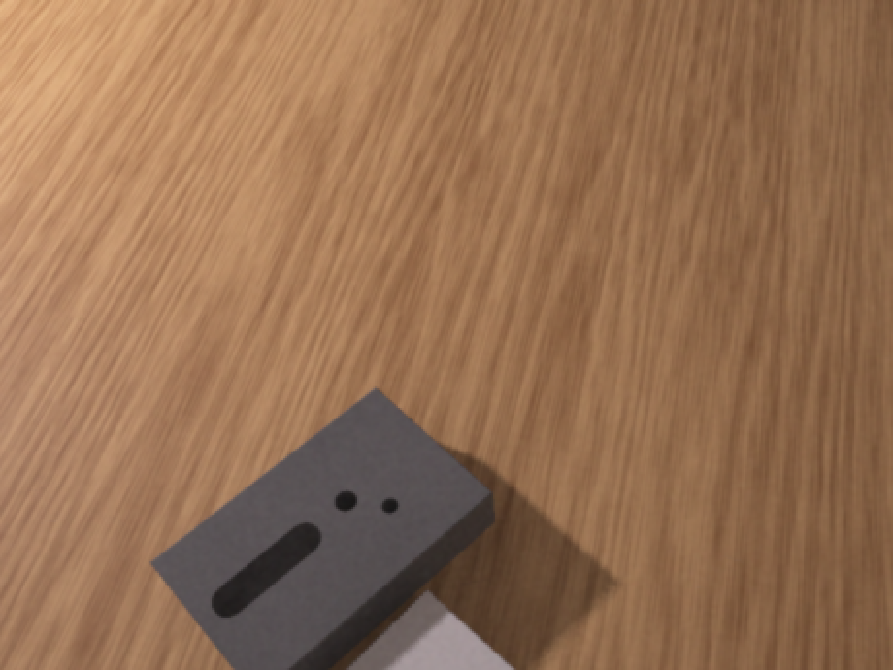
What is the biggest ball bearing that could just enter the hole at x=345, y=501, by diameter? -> Approx. 7 millimeters
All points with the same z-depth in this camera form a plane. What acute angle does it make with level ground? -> Approx. 38°
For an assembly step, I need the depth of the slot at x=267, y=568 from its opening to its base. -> Approx. 11 millimeters
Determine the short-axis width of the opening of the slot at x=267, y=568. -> Approx. 11 millimeters
